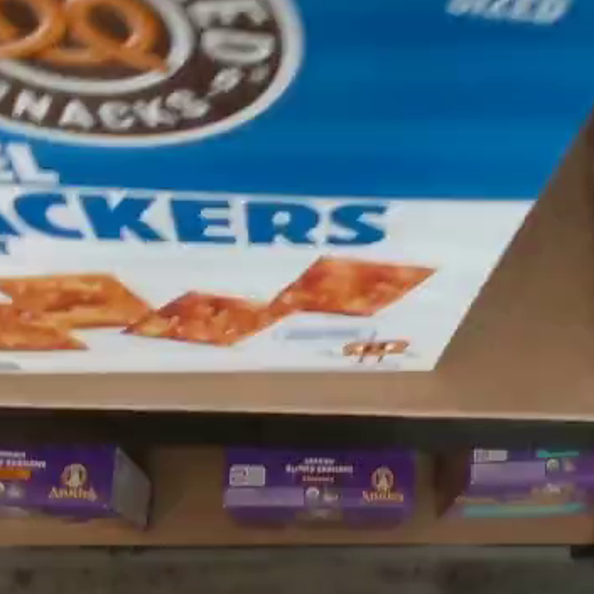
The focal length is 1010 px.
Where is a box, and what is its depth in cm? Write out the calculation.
Location: (279, 486)
Endpoints: (227, 485), (414, 489)
Size in the image = sqrt((414 - 227)^2 + (489 - 485)^2) = 187 px
True size ≈ 13.5 cm
Distance = focal length * true size / size in the image = 1010 * 13.5 / 187 = 72.9 cm
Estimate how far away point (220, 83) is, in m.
0.14
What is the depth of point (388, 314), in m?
0.24
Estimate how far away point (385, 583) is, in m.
0.99
